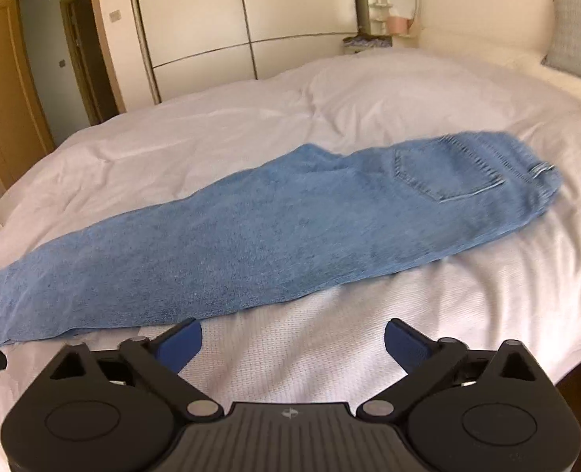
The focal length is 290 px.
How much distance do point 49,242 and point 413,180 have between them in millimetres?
519

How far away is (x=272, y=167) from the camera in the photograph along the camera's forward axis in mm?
391

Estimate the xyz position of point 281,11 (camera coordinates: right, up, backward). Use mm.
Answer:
(-80, 1765, -1818)

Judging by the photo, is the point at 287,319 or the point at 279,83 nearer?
the point at 287,319

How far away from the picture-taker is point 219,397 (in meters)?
0.17

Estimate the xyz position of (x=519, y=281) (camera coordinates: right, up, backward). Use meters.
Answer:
(0.207, -0.037, -0.205)

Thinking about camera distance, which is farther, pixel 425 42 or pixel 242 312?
pixel 425 42

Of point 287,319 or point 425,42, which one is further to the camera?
point 425,42

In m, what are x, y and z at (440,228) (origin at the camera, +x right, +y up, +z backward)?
(0.146, 0.010, -0.261)

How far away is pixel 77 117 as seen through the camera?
8.663ft

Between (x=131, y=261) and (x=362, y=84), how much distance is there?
2.068 ft

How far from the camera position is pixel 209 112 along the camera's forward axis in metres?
0.84

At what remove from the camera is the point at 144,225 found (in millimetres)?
330

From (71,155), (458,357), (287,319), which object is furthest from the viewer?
(71,155)

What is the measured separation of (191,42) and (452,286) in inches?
96.46

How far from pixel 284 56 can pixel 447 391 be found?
2.47m

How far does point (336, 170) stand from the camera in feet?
1.22

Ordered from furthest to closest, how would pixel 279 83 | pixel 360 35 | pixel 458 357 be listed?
1. pixel 360 35
2. pixel 279 83
3. pixel 458 357

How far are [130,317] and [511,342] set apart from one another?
0.871ft

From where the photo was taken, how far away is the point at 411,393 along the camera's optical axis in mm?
59

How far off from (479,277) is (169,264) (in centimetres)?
28.6

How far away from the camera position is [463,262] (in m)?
0.23

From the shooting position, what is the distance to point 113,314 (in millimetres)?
228
